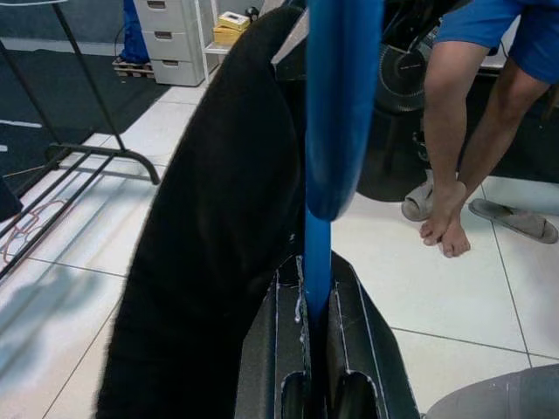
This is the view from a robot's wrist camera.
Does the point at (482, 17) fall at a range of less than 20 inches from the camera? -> no
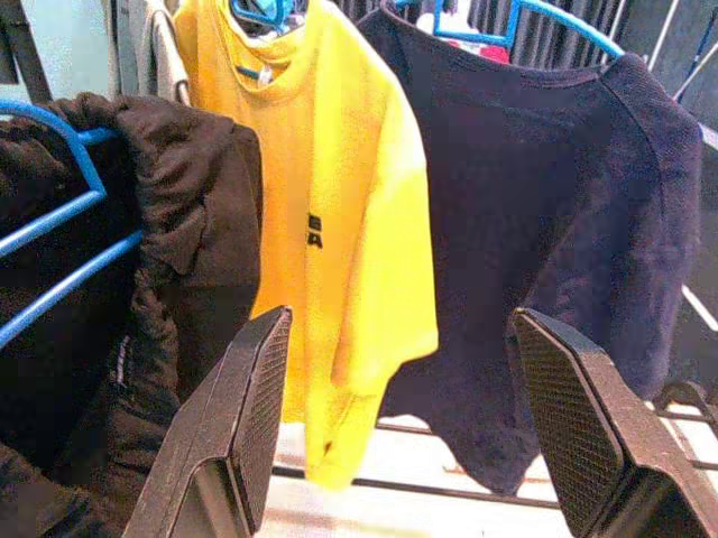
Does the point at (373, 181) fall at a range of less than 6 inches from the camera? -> no
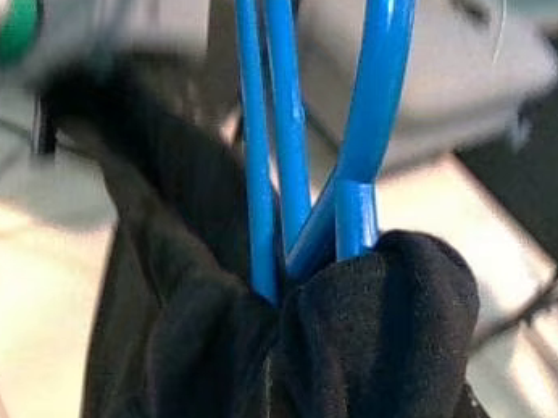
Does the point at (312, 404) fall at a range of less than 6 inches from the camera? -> yes
